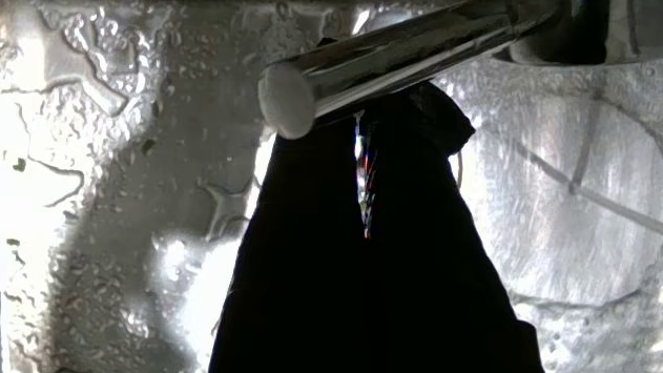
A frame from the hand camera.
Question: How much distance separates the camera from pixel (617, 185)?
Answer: ~17.8 inches

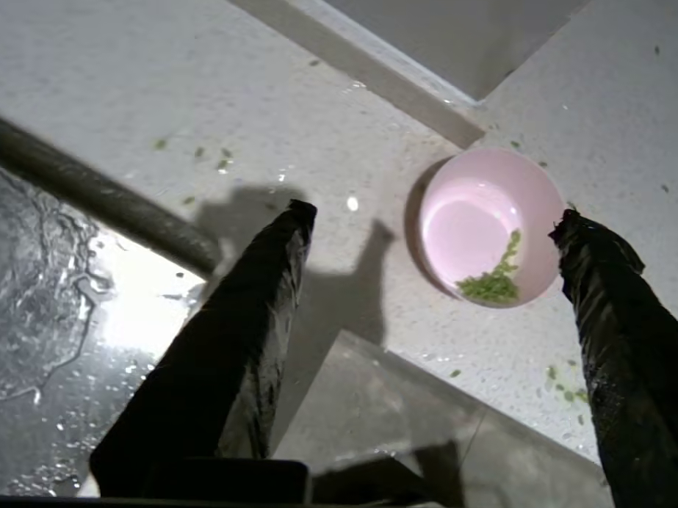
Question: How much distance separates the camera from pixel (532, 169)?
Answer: ~16.5 inches

